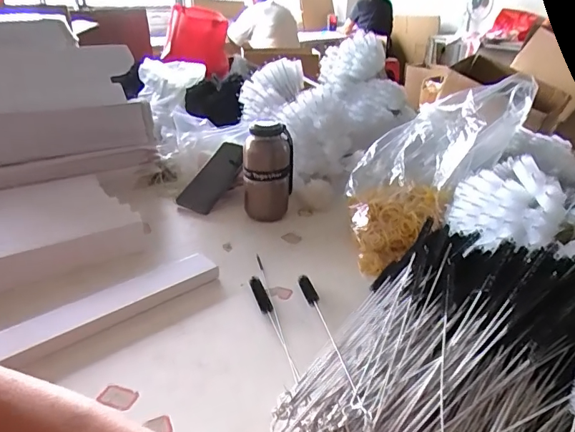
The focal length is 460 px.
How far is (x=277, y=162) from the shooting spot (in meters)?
0.734

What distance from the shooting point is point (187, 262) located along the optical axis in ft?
2.013

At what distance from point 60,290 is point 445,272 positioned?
19.51 inches

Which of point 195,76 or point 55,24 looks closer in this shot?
point 195,76

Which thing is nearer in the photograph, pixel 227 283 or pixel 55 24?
pixel 227 283

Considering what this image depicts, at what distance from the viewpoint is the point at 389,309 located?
46.0cm

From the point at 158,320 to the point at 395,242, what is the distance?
32.6cm

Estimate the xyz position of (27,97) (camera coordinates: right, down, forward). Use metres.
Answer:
(-0.523, -0.238, 0.927)

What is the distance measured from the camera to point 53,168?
0.782 metres

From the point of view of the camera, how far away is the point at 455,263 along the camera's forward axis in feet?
1.578

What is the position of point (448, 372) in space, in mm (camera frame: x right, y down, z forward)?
(132, 129, 379)

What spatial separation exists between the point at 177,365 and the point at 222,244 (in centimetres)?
24.3

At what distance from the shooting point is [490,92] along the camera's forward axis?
622mm

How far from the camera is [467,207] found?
0.576m

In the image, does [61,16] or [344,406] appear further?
[61,16]

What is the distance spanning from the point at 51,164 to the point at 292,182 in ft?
1.336

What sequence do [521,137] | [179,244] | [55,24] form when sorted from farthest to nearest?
1. [55,24]
2. [521,137]
3. [179,244]

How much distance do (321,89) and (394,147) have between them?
18.6cm

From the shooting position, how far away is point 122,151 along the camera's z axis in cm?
82.9

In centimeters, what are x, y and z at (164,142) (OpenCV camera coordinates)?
(-24.4, -14.6, 91.9)

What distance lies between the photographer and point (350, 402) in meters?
0.372

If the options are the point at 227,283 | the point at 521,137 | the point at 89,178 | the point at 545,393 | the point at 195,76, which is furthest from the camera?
the point at 195,76

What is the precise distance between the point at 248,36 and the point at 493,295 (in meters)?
2.621
